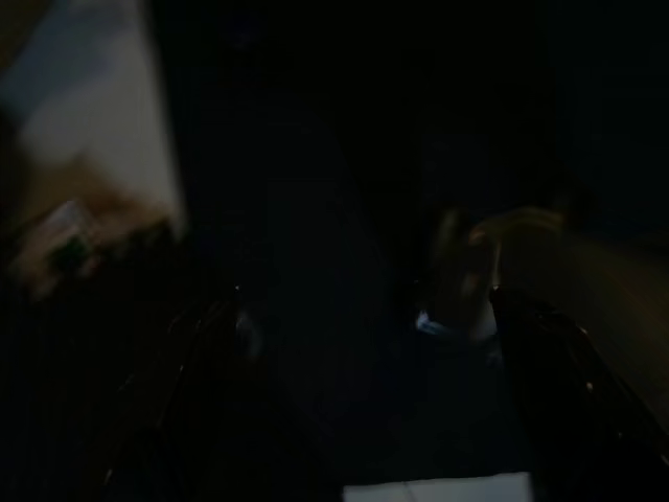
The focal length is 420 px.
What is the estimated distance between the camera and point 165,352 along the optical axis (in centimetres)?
7.7

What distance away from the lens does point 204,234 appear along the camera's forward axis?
647mm

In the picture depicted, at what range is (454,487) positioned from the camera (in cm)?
77.3

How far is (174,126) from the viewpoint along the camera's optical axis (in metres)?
0.649

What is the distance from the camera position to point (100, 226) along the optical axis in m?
0.577

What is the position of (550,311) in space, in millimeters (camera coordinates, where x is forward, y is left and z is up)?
(87, -45, -12)

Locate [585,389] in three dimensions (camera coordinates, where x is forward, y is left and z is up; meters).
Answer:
(0.070, -0.042, -0.023)

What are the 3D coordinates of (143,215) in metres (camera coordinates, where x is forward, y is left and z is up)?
(0.604, 0.275, 0.056)

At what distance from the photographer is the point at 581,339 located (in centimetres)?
7.8

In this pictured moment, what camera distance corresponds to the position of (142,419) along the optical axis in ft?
0.217

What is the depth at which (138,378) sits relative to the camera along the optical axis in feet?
0.237

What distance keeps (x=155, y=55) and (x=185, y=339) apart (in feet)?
2.245

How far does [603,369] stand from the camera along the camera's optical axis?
7.2 cm
